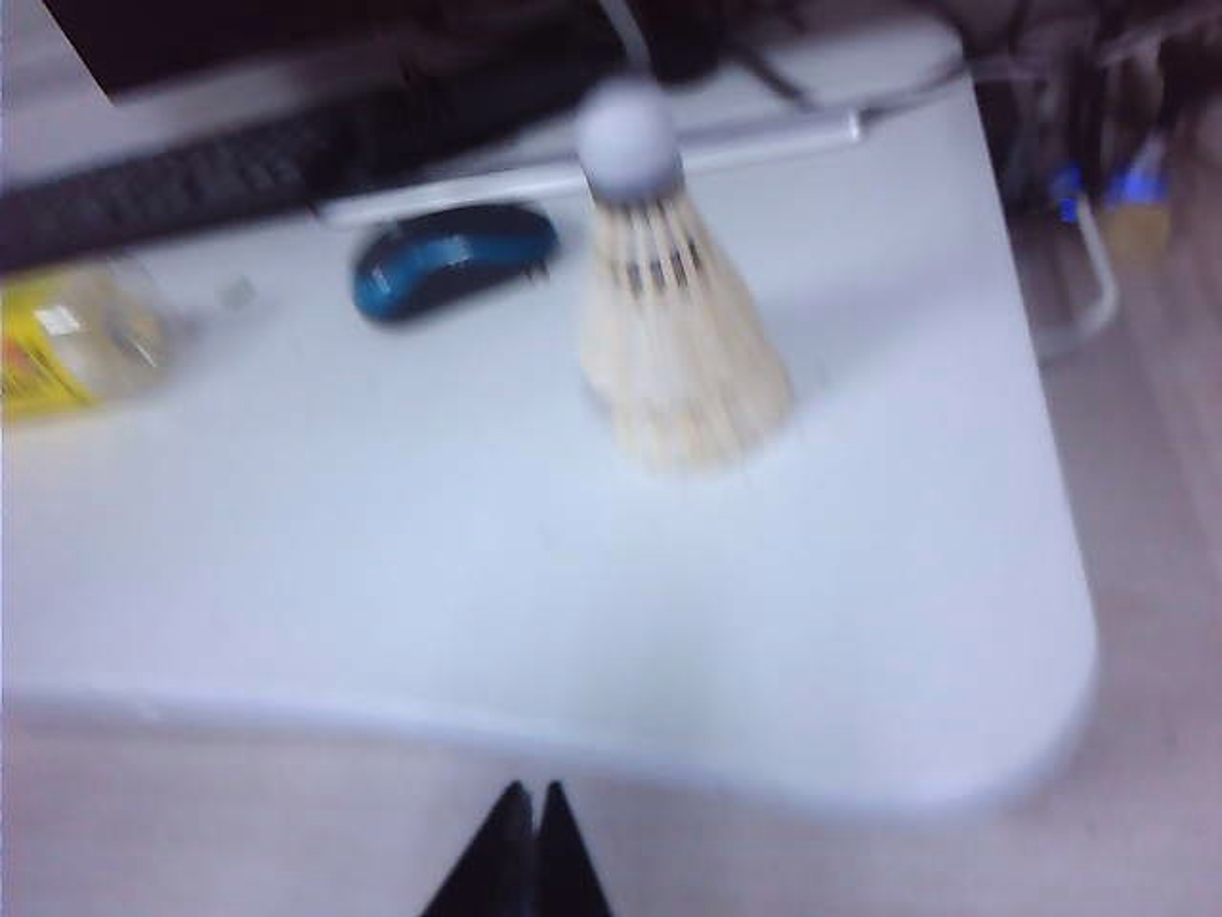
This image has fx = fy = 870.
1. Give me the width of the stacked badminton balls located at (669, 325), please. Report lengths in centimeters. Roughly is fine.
approximately 5 cm
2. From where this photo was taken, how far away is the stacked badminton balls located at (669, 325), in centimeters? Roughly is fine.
approximately 25 cm
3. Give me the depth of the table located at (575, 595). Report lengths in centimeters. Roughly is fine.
approximately 25 cm
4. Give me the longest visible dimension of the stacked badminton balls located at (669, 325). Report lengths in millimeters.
approximately 108 mm
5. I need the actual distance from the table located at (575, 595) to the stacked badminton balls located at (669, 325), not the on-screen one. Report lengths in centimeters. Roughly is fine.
approximately 8 cm
